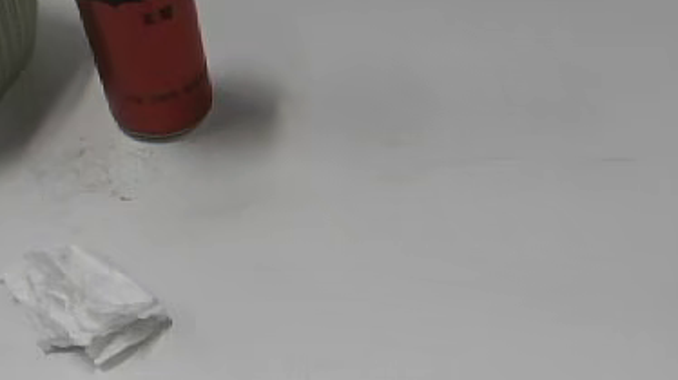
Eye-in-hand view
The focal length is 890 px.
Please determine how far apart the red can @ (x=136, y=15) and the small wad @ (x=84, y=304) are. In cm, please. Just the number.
13.3
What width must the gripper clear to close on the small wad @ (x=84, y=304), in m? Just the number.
0.044
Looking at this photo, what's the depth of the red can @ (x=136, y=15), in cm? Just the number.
40.2
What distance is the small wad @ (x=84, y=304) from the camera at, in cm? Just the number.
37.9
